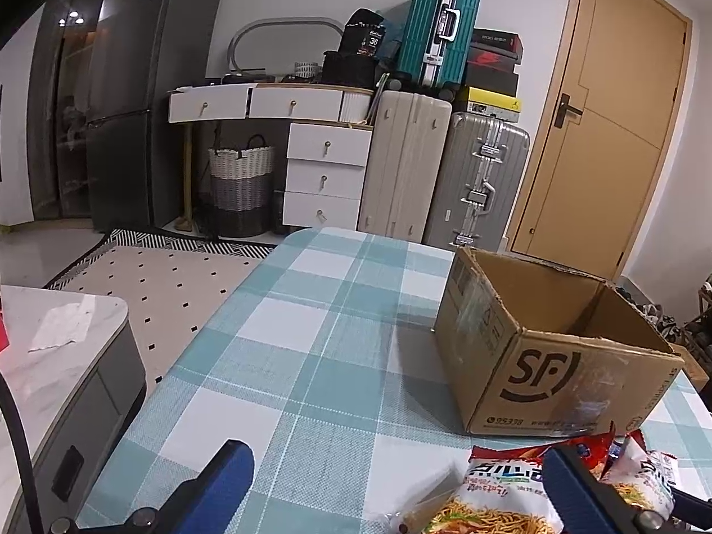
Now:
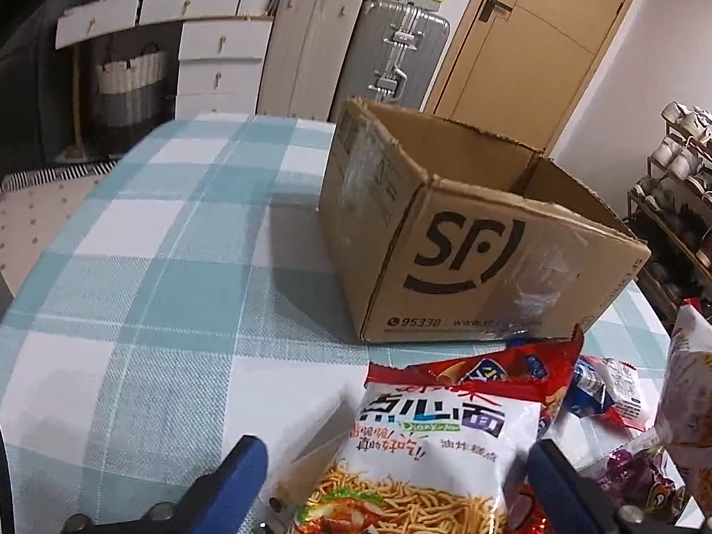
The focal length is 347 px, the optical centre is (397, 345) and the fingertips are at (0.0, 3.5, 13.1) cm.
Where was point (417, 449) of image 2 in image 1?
[503, 491]
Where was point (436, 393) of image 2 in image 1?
[516, 462]
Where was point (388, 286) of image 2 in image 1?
[489, 396]
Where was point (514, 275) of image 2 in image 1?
[575, 388]
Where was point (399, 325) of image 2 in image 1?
[494, 422]
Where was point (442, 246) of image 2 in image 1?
[526, 371]
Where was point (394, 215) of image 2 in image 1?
[497, 350]
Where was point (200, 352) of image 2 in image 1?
[351, 428]
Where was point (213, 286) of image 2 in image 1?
[358, 382]
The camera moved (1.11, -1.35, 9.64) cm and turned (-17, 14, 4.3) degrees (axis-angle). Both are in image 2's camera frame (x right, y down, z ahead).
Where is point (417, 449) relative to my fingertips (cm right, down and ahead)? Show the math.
Match in image 1: (503, 491)
Lens distortion: too large to triangulate
Depth ≈ 12.6 cm
Right of the camera = (x − centre x) × depth ÷ focal length = (417 − 397) × 12.6 ÷ 347 = 0.7 cm
Down from the camera = (y − centre y) × depth ÷ focal length = (449 − 345) × 12.6 ÷ 347 = 3.8 cm
From the fingertips = (right, down, depth) − fingertips = (0.7, 3.8, 12.6) − (0.0, 3.5, 13.1) = (0.7, 0.3, -0.5) cm
If I closed now, would that point be between the fingertips? yes
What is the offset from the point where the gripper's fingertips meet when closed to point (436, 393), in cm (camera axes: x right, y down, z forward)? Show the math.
Match in image 1: (516, 462)
Lens distortion: too large to triangulate
Depth ≈ 14.3 cm
Right of the camera = (x − centre x) × depth ÷ focal length = (436 − 397) × 14.3 ÷ 347 = 1.6 cm
Down from the camera = (y − centre y) × depth ÷ focal length = (393 − 345) × 14.3 ÷ 347 = 2.0 cm
From the fingertips = (right, down, depth) − fingertips = (1.6, 2.0, 14.3) − (0.0, 3.5, 13.1) = (1.6, -1.5, 1.2) cm
If I closed now, would that point be between the fingertips? no
